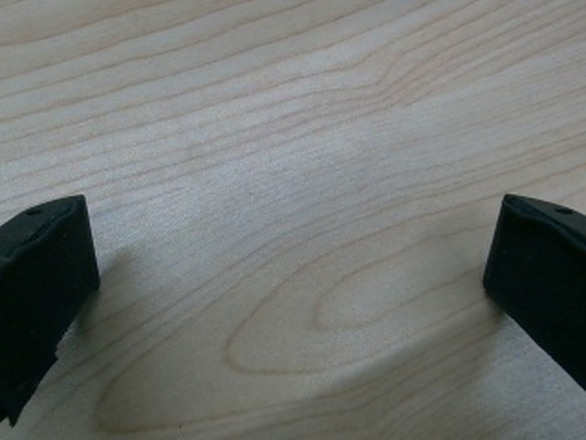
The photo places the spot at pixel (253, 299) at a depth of 96mm.
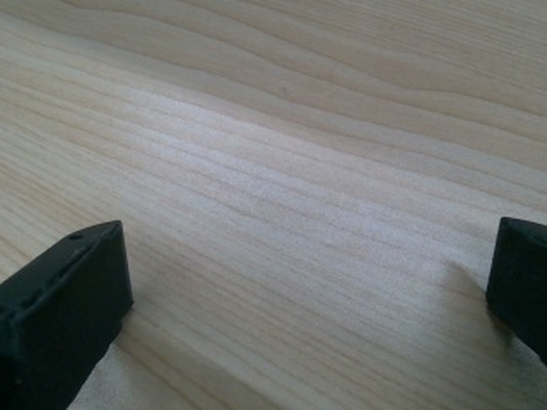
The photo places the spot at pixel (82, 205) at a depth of 117mm.
